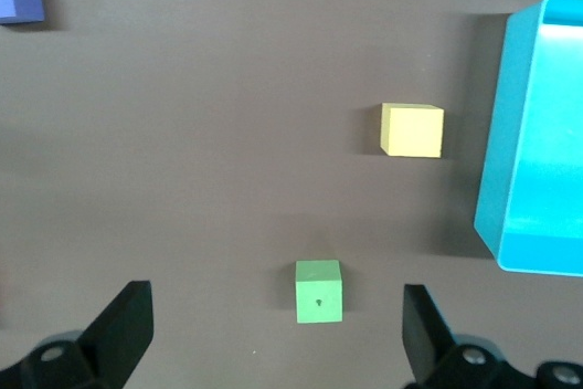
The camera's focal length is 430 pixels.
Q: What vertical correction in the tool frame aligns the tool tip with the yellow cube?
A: 0.030 meters up
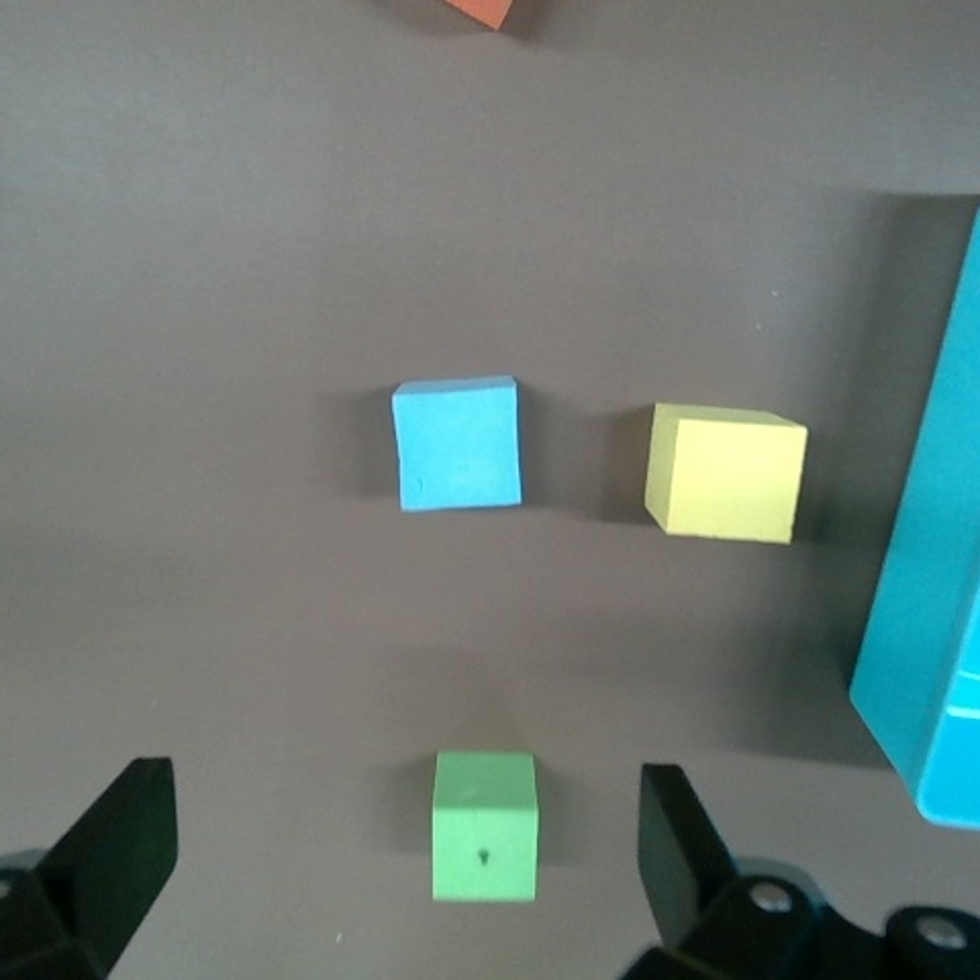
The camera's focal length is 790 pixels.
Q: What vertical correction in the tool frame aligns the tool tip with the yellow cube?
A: 0.047 meters up
